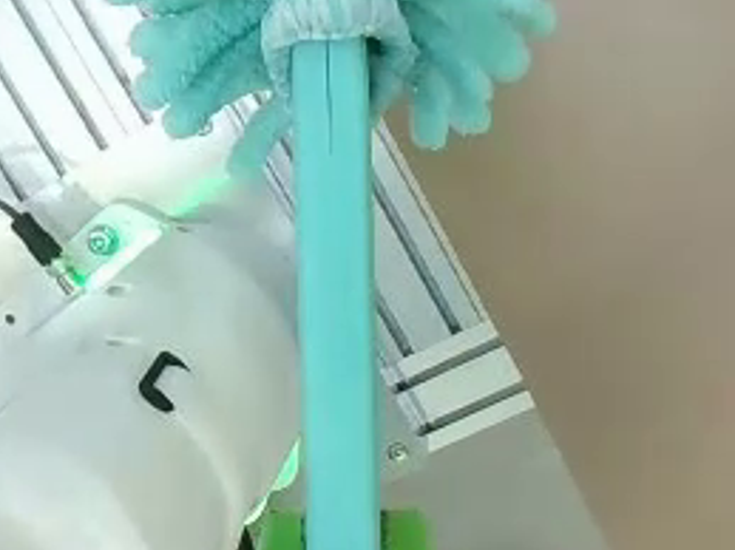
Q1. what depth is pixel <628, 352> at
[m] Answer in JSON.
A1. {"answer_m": 0.402}

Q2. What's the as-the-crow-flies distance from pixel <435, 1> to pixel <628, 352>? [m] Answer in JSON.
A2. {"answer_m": 0.294}

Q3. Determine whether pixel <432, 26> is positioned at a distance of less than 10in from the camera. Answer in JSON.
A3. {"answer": true}

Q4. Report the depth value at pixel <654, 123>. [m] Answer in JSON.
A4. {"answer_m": 0.369}

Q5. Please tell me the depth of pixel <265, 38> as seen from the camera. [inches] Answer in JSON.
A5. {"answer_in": 5.0}

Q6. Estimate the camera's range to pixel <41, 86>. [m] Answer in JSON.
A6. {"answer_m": 0.515}

